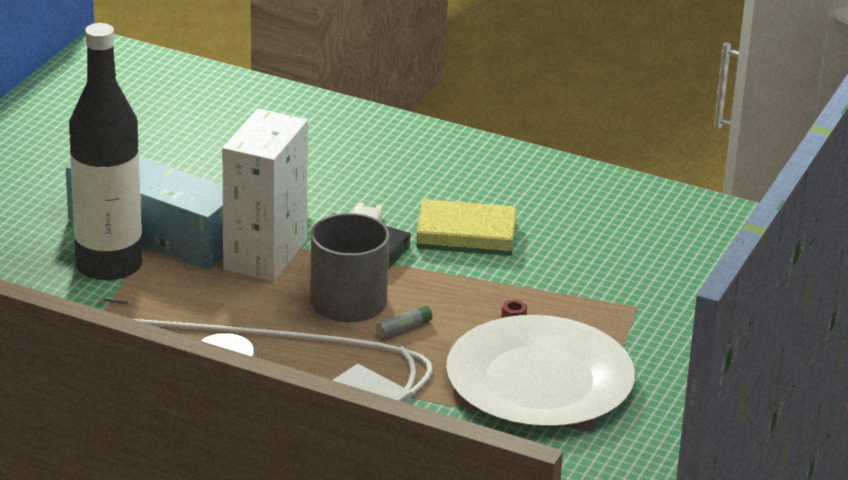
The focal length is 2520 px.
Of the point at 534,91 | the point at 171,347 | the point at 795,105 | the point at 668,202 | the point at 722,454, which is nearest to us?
the point at 171,347

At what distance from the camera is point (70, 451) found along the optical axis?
2.293 meters

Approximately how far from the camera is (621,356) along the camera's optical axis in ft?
8.995

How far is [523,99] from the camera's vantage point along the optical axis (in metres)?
4.488

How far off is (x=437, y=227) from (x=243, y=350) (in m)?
0.454

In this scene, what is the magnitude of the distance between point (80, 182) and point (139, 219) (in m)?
0.089

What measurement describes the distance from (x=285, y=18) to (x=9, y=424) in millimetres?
1755

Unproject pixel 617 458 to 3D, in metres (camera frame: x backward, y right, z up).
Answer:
(-2.614, 0.201, -0.227)

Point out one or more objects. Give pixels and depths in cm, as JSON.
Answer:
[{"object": "mug", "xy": [349, 267], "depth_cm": 276.5}]

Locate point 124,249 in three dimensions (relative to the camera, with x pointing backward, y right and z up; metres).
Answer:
(-2.844, -0.338, -0.011)

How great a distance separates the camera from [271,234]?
2.834 m

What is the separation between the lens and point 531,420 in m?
2.639

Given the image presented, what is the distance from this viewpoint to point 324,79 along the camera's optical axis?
4.040m

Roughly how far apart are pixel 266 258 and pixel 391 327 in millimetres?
180

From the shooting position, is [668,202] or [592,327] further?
[668,202]

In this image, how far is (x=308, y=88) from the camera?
324.9 centimetres

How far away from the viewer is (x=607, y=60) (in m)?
4.621

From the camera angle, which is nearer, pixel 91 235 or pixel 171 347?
pixel 171 347
